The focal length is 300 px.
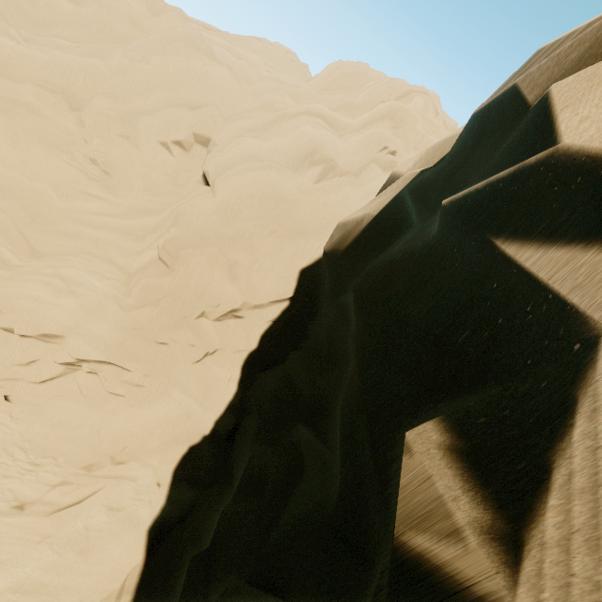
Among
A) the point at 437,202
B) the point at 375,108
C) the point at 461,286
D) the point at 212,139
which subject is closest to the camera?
the point at 461,286

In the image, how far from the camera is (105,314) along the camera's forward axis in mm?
9102

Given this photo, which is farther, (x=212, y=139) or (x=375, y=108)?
(x=212, y=139)

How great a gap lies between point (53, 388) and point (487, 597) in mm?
12579

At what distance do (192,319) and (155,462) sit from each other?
4.59 metres

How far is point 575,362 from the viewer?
1003 millimetres

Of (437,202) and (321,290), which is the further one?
(321,290)

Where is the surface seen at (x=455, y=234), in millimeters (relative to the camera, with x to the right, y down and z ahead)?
(951, -407, 1850)

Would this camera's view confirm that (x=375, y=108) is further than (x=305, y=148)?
Yes

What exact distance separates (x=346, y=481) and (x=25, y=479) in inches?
402

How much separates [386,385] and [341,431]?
1314 mm

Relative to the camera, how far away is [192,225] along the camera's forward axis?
9.57m

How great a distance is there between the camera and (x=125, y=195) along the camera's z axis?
11.2 meters

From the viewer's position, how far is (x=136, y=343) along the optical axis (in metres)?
9.30

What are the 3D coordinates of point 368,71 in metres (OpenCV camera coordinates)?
(3.00, -10.27, 13.45)

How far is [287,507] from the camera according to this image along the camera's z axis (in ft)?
10.7

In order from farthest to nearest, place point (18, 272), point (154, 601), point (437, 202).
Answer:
point (18, 272)
point (154, 601)
point (437, 202)

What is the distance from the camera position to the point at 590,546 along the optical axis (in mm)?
706

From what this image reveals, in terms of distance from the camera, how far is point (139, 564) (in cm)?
768

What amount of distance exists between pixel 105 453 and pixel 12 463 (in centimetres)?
223

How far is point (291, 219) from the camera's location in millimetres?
9289

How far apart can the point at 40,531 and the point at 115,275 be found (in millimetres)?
7070

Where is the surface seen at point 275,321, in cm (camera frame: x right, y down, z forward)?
(-89, 70, 1039)
